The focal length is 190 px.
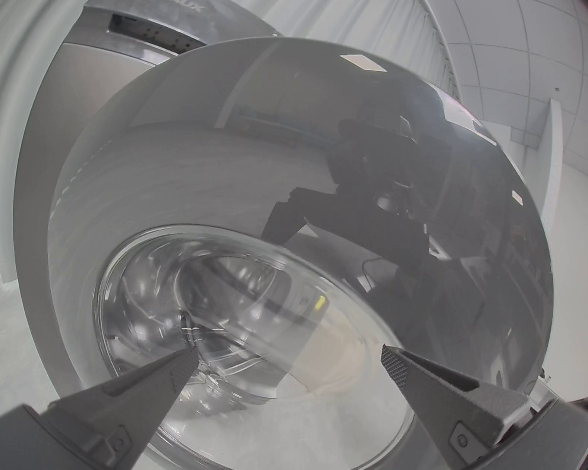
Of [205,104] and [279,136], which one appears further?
[279,136]

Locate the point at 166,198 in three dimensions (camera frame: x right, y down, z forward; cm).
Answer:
(-14.5, -4.4, 19.6)

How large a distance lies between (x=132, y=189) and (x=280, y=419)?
0.759m

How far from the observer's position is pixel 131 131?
0.489 feet

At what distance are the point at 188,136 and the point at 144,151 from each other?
0.050 metres

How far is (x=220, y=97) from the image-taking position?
0.184 metres

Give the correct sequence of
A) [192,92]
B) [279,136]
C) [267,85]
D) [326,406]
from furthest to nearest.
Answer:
[326,406] > [279,136] > [267,85] > [192,92]

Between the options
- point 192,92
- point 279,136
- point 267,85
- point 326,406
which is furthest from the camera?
point 326,406

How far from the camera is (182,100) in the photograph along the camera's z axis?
16.5 cm

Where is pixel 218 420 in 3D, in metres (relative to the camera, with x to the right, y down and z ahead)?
(-0.219, 0.547, 0.395)

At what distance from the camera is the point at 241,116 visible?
0.677 ft

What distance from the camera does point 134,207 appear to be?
18.0cm

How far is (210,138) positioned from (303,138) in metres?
0.125

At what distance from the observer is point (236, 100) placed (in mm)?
194

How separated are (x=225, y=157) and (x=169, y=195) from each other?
8.0 cm

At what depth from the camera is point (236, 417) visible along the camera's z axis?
43.4cm

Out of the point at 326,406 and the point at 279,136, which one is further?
the point at 326,406

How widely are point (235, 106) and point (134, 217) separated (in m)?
0.172

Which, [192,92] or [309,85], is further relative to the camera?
[309,85]

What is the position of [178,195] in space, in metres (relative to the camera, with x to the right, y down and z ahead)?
(-0.132, -0.048, 0.203)

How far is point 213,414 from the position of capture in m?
0.400

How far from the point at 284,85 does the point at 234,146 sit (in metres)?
0.100

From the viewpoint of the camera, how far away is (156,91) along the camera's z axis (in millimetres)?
146
